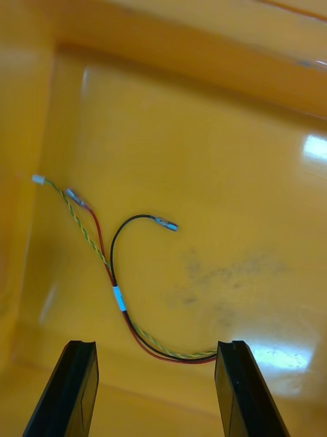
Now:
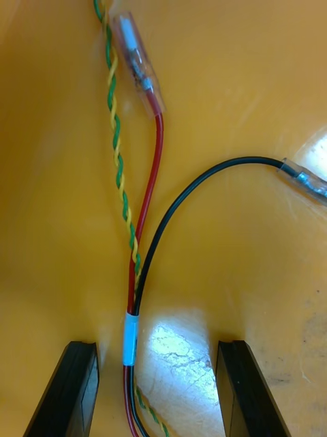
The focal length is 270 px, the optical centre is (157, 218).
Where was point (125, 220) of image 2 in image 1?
[95, 250]
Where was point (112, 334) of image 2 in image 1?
[110, 298]
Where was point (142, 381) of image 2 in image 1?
[132, 317]
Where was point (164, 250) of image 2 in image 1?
[114, 257]
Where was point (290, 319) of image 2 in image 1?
[179, 269]
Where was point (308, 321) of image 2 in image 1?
[188, 267]
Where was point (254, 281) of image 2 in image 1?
[155, 258]
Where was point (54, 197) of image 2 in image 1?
[67, 250]
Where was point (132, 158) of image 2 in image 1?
[88, 228]
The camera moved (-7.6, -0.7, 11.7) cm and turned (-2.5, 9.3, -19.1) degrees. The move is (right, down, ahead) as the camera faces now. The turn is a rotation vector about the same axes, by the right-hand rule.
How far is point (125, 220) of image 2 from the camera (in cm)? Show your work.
Match in image 1: (95, 250)
Lens distortion: small
With the camera's turn undone = (95, 250) rotated by (2.5, -9.3, 19.1) degrees = (42, 209)
Disparity in x = 42 − 125 = -83 px
Pixels from centre = 42 − 157 = -115 px
Depth = (focal length × move right − pixels from centre × move ahead) ÷ disparity = (270 × (-7.6) − (-115) × 11.7) ÷ (-83) = (-2052 − (-1345.5)) ÷ (-83) = -706.5 ÷ (-83) = 8.5 cm
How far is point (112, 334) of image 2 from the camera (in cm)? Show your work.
Match in image 1: (110, 298)
Lens distortion: small
With the camera's turn undone = (110, 298) rotated by (2.5, -9.3, 19.1) degrees = (42, 261)
Disparity in y = 261 − 334 = -73 px
Pixels from centre = 261 − 218 = 43 px
Depth = (focal length × move down − pixels from centre × move ahead) ÷ disparity = (270 × (-0.7) − 43 × 11.7) ÷ (-73) = (-189 − 503.1) ÷ (-73) = -692.1 ÷ (-73) = 9.5 cm
